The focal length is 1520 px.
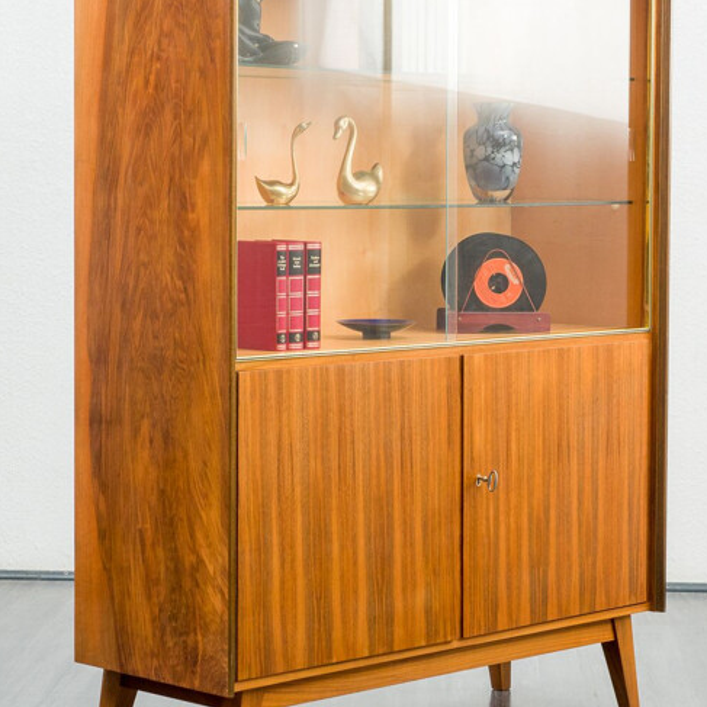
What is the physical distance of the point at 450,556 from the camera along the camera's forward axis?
3030 mm

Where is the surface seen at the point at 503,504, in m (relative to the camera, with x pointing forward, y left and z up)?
(3.10, -0.31, -0.31)

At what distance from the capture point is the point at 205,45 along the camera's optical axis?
2678mm

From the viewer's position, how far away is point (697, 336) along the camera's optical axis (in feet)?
14.6

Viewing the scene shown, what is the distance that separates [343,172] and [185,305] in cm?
47

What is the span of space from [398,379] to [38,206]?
6.18 ft

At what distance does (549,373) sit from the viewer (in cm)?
316

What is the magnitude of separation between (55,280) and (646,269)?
1.91m

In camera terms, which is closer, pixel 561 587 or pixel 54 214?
pixel 561 587

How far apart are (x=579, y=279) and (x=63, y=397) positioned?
184cm

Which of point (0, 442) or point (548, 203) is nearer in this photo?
point (548, 203)

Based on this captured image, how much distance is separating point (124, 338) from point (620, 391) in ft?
3.63

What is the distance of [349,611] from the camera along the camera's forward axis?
2.89 metres

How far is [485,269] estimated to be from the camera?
319cm

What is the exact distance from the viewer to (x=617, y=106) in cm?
330

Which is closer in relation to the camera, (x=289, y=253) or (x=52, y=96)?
(x=289, y=253)

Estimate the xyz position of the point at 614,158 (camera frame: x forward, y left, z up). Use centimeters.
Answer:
(331, -57, 42)

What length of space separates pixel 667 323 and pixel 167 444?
1.17 metres

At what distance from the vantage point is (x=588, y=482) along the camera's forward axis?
3.24 m

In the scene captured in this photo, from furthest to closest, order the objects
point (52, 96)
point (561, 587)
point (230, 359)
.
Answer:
point (52, 96) > point (561, 587) > point (230, 359)

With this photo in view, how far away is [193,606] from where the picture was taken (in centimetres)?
277

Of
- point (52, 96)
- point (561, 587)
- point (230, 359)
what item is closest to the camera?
point (230, 359)

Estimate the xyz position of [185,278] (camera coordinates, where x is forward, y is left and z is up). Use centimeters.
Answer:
(274, 30, 14)
